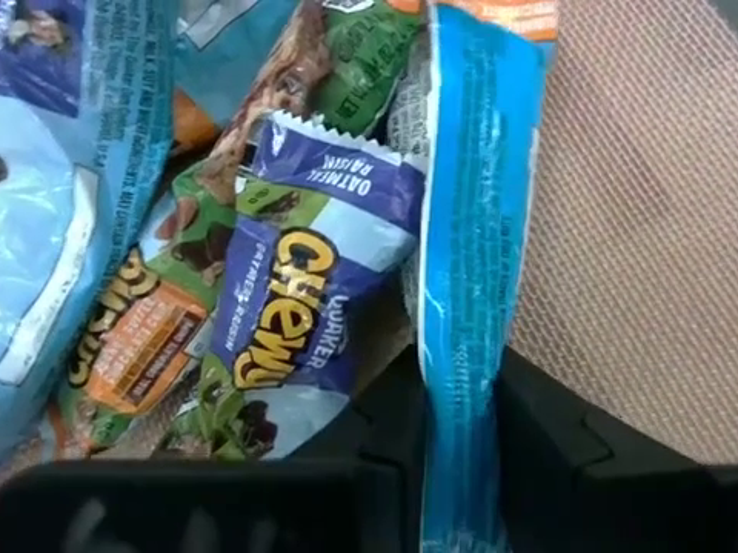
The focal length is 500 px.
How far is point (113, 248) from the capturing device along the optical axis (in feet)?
0.338

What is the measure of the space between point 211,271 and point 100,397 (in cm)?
3.3

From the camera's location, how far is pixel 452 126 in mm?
81

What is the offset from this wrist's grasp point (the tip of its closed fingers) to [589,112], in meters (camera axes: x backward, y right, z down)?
(-0.001, 0.030, -0.057)

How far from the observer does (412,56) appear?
9.3cm

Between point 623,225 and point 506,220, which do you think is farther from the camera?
point 623,225

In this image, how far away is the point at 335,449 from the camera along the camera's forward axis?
0.063 m

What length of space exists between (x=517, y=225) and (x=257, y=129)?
0.050 m

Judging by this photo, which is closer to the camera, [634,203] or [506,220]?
[506,220]

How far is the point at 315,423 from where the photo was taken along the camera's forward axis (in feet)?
0.303

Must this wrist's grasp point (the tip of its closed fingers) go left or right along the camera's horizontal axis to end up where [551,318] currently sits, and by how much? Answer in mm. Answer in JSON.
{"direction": "right", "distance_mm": 19}

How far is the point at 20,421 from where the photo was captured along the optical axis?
0.105 m

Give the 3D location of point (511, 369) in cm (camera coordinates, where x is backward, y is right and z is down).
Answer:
(-8.8, 2.6, 1.7)

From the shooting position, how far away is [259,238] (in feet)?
0.299

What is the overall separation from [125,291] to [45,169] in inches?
1.04

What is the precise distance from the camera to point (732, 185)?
0.324 ft

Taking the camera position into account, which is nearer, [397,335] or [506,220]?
[506,220]

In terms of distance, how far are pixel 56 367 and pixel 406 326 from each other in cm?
7.0

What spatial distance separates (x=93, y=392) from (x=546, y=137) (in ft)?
0.360

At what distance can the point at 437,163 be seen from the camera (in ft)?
0.266

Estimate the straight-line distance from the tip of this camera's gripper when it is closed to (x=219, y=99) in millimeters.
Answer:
79

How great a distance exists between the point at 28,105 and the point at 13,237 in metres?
0.025

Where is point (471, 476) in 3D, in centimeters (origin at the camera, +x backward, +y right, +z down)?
(-8.2, 1.7, 3.4)

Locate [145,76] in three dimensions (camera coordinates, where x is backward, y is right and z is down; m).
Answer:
(-0.102, -0.044, -0.039)
